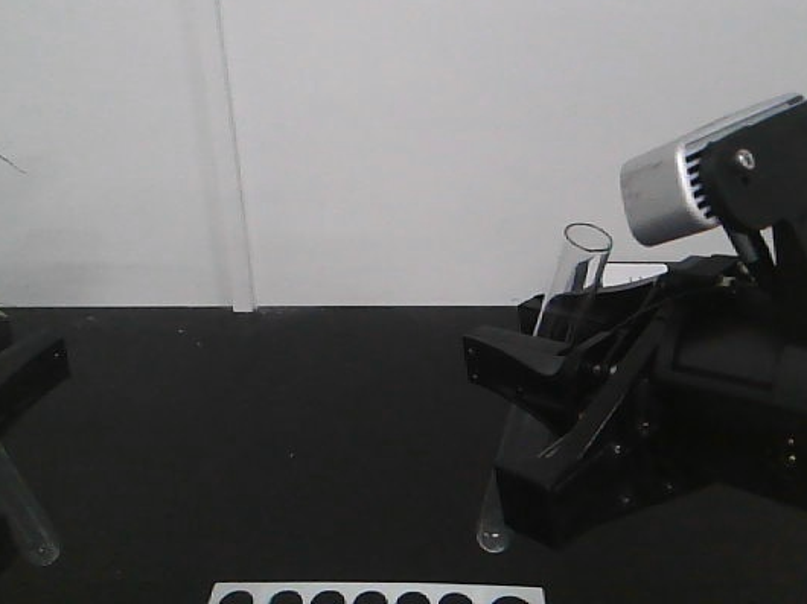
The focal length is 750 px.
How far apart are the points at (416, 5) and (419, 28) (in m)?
0.025
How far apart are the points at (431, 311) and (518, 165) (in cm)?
22.9
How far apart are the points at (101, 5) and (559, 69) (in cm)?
52.9
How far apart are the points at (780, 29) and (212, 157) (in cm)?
68.4
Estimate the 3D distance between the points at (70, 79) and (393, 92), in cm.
38.0
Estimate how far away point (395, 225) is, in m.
0.962
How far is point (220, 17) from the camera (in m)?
0.846
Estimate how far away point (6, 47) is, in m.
0.861
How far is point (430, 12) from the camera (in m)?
0.847
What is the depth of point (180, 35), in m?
0.859
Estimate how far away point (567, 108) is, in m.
0.893
